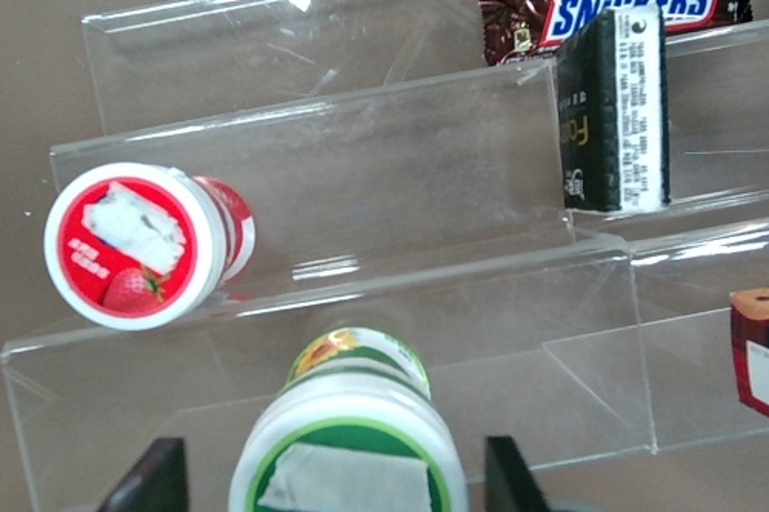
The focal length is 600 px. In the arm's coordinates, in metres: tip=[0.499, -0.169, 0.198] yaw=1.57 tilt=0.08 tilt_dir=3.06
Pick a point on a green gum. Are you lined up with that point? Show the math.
Green gum: pixel (345, 486)
Going straight down, the gripper lands at: (337, 451)
Offset right in the picture ≈ 0.003 m
Offset up in the picture ≈ 0.003 m
Picture right, in the arm's axes = (cos(yaw), sin(yaw)) = (cos(1.57), sin(1.57)) = (0.001, 1.000)
Picture up, in the arm's axes = (-sin(yaw), cos(yaw)) = (-1.000, 0.001)
Move = offset right × picture right + offset up × picture up = 0.003 × (0.001, 1.000) + 0.003 × (-1.000, 0.001) = (-0.003, 0.003) m
Goal = tip + move = (0.499, -0.169) + (-0.003, 0.003) = (0.496, -0.166) m
Length of the move = √((-0.003)² + 0.003²) = 0.004 m
Lined up (within 0.02 m)? 0.004 < 0.02, so yes
